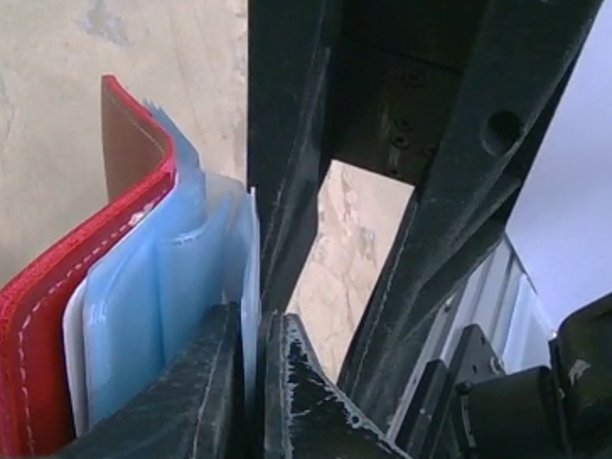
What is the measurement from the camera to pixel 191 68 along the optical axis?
0.394 metres

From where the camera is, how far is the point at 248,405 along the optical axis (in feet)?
0.375

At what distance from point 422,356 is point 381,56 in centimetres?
35.7

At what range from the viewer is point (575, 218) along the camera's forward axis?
713mm

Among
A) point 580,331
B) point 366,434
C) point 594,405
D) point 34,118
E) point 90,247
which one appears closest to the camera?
point 366,434

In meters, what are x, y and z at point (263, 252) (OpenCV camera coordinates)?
(-0.010, 0.005, 0.172)

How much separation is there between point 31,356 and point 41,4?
0.263m

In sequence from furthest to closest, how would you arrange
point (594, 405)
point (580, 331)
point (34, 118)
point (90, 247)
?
point (580, 331) → point (594, 405) → point (34, 118) → point (90, 247)

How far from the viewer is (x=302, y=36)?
0.526 feet

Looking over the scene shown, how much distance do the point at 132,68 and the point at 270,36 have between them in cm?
20.7

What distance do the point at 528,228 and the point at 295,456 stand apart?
699mm

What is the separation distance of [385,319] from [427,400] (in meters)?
0.325

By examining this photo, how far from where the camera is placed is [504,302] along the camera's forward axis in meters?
0.669

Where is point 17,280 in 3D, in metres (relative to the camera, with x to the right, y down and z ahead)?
(-0.038, 0.007, 0.094)

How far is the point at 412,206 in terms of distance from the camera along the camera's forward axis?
167 millimetres

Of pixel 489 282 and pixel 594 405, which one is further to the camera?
pixel 489 282

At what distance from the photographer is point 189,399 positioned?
9.4 cm

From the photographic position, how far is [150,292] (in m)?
0.118

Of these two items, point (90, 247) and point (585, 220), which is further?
point (585, 220)

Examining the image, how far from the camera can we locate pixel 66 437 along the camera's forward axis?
9.8cm

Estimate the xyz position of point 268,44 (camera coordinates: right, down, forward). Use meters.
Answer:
(-0.008, -0.042, 0.164)

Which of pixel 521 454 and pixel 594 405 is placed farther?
pixel 521 454

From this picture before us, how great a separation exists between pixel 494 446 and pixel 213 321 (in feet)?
1.204
